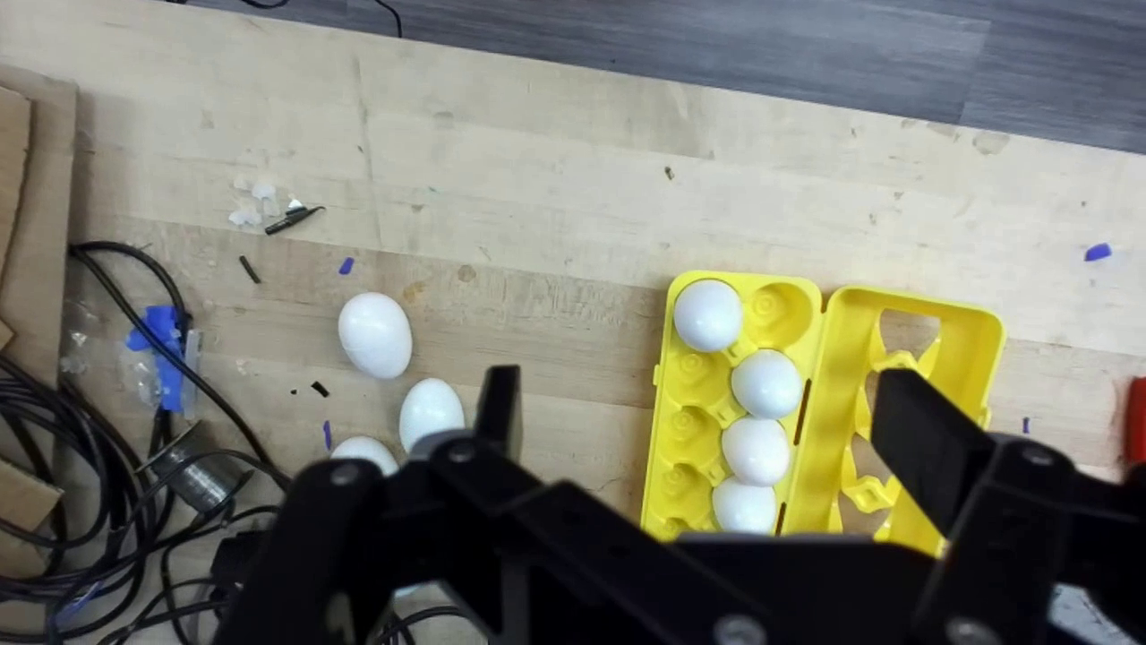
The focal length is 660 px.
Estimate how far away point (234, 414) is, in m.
0.474
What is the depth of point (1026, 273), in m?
0.460
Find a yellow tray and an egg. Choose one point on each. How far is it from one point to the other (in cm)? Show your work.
Yellow tray: at (837, 491), depth: about 49.9 cm
Egg: at (376, 339), depth: about 43.1 cm
Gap in the image plane: about 35.0 cm
Depth gap = 49.9 - 43.1 = 6.8 cm
Straight-line distance = sqrt(gap in the image plane^2 + depth gap^2) = sqrt(35.0^2 + 6.8^2) = 35.7 cm
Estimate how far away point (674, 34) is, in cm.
127.7
